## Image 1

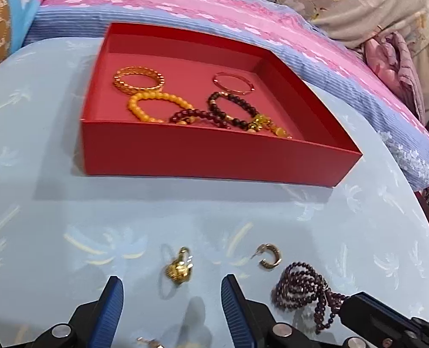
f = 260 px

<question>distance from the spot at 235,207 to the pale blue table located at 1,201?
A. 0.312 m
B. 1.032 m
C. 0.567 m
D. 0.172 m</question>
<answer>D. 0.172 m</answer>
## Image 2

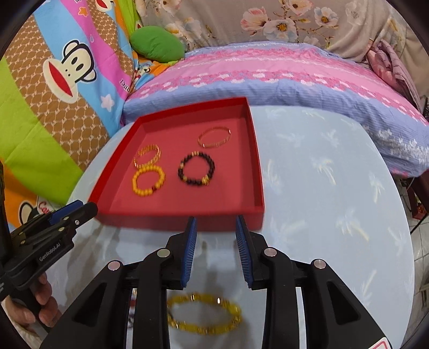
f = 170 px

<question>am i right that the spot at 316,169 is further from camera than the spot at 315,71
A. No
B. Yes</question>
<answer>A. No</answer>
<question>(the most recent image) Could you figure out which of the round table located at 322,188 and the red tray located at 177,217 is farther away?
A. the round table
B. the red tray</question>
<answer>A. the round table</answer>
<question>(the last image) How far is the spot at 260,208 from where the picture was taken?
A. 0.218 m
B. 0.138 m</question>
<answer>B. 0.138 m</answer>
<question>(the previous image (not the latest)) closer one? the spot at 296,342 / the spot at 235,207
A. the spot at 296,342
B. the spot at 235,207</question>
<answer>A. the spot at 296,342</answer>
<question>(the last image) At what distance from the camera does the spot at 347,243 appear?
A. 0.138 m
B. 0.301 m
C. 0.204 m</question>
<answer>A. 0.138 m</answer>
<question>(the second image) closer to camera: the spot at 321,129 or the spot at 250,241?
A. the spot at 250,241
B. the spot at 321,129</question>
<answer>A. the spot at 250,241</answer>
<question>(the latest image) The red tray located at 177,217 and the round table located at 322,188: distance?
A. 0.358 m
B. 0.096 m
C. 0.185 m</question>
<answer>C. 0.185 m</answer>
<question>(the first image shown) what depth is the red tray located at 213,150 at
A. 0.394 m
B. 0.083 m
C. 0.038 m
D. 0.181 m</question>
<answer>D. 0.181 m</answer>
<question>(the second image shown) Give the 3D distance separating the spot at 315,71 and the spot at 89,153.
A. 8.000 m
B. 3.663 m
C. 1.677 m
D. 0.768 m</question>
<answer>D. 0.768 m</answer>
